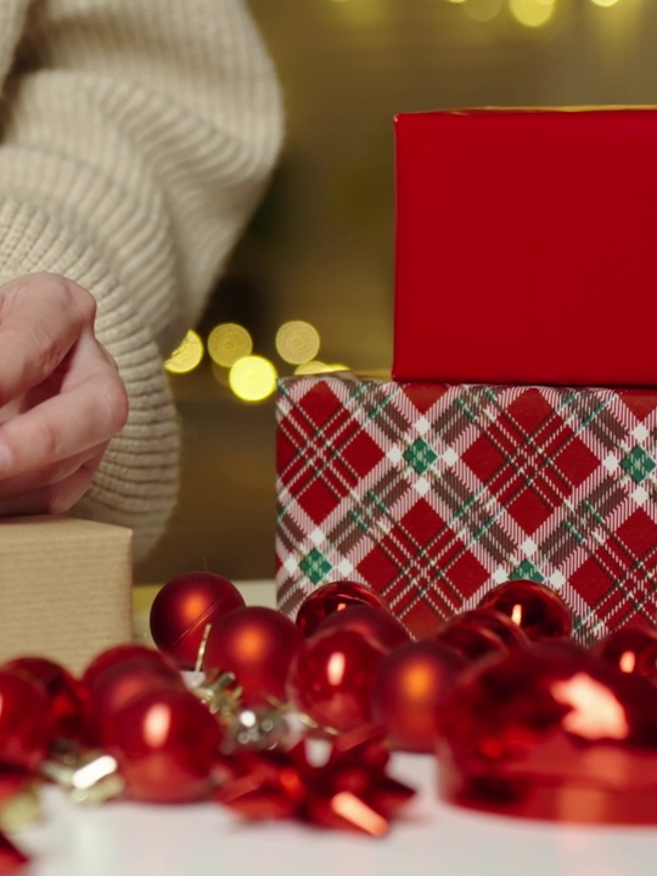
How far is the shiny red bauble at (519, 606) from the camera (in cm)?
99.8
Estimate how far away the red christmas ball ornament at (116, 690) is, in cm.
87.5
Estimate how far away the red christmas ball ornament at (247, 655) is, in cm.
93.4
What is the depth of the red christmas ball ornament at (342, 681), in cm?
91.0
